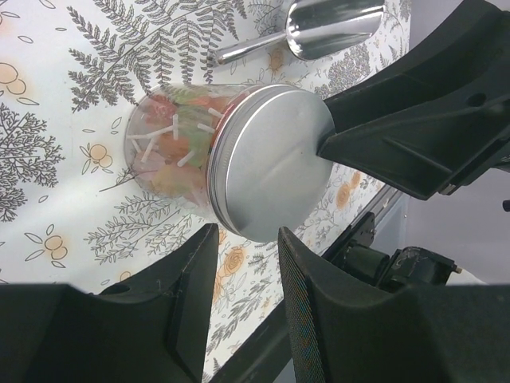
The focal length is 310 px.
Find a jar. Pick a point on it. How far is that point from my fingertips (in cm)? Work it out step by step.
Where the fingertips would meet: pixel (245, 232), depth ≈ 14.9 cm
Jar: pixel (229, 149), depth ≈ 13.9 cm
Ahead = object depth − fingertip depth = 13.9 − 14.9 = -1.0 cm
Right of the fingertips ≈ -0.7 cm
Down from the fingertips ≈ -3.8 cm
Total distance = √(ahead² + right² + down²) = √((-1.0)² + (-0.7)² + (-3.8)²) = 4.0 cm
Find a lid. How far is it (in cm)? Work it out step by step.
Location: (268, 177)
Edge pixels: (245, 236), (296, 88)
Size in pixels = √((296 − 245)² + (236 − 88)²) = 157 px
Actual size ≈ 7.8 cm
Distance = focal length × actual size ÷ size in pixels = 310 × 7.8 ÷ 157 = 15.4 cm
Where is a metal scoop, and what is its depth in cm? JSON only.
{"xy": [321, 28], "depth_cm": 27.2}
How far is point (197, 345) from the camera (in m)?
0.101
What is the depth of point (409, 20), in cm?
48.6
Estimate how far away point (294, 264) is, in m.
0.098
